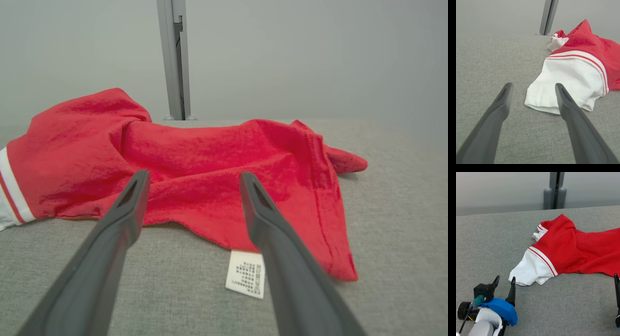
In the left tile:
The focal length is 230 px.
1. depth of the red hem located at column 330, row 209
Answer in a sentence.
The red hem located at column 330, row 209 sits 21.0cm from the camera.
2. Would you say point column 158, row 159 or the label located at column 245, row 274 is farther from the camera? Answer in a sentence.
From the camera's viewpoint, the farther of point column 158, row 159 and the label located at column 245, row 274 is point column 158, row 159.
3. Pick the nearer of point column 255, row 228 and point column 53, row 133. Answer in a sentence.
The nearer to the camera, of point column 255, row 228 and point column 53, row 133, is point column 255, row 228.
4. How far from the camera would you say point column 336, row 185 is? Answer in a sentence.
Point column 336, row 185 appears at a camera distance of 22.4cm.
5. i need the depth for point column 88, row 126
Answer in a sentence.
Seen from the camera, point column 88, row 126 lies at a depth of 22.1cm.
6. Please report the distance between the lens and point column 154, row 53. Answer in a sentence.
Along the camera's viewing axis, point column 154, row 53 is 56.7cm out.
7. What is the true 3D distance from the label located at column 245, row 274 to the red hem located at column 330, row 209? Answer in a sentence.
The distance of the label located at column 245, row 274 from the red hem located at column 330, row 209 is about 9.9cm.
